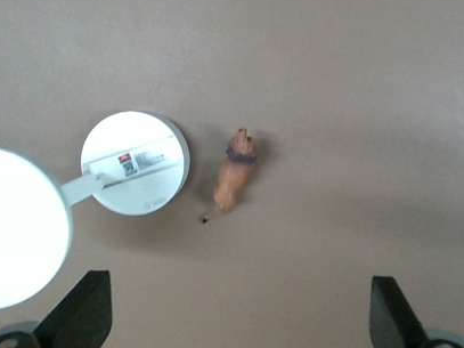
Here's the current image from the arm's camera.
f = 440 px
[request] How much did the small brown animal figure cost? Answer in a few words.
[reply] I can't tell its price
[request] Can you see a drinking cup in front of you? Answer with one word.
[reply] No
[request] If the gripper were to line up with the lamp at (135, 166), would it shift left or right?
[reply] Left
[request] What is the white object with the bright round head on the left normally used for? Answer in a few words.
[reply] Giving light
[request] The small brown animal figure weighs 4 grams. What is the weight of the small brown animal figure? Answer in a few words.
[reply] 4 grams
